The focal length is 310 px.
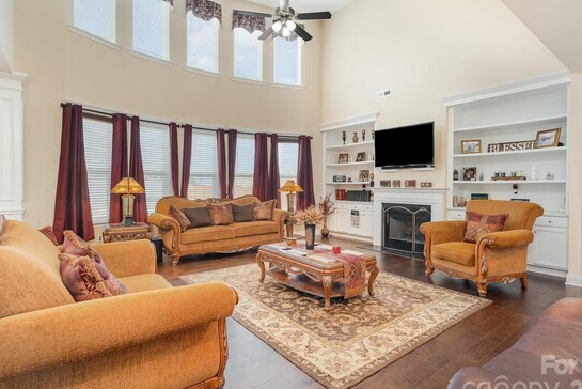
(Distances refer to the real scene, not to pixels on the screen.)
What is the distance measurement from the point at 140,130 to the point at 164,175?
2.89 feet

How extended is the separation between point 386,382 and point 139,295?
154 cm

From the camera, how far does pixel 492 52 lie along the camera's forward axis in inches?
175

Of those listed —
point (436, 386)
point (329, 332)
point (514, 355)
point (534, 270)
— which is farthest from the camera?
point (534, 270)

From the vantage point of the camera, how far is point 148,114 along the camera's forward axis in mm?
5482

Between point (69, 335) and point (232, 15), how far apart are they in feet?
22.1

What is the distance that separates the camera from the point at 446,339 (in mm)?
2387

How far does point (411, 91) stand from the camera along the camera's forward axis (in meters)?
5.61

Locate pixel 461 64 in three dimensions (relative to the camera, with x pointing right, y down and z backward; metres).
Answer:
(2.82, -2.14, -4.84)

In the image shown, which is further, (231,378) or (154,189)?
(154,189)

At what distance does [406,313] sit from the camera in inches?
112

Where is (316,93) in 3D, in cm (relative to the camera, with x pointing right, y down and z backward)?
(66, -251, -754)

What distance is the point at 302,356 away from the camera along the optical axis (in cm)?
220

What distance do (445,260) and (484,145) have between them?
8.00ft

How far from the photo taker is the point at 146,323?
4.58 ft

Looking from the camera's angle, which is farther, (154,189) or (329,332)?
(154,189)

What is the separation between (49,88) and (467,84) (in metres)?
6.21

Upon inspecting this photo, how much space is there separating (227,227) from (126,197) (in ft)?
5.15

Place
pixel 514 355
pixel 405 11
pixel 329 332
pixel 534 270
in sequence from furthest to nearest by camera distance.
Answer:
pixel 405 11 > pixel 534 270 > pixel 329 332 > pixel 514 355

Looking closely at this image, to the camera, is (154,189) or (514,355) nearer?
(514,355)

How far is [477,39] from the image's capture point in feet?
15.1

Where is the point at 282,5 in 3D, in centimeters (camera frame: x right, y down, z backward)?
(-10, -247, -398)

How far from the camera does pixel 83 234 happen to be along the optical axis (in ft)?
15.3
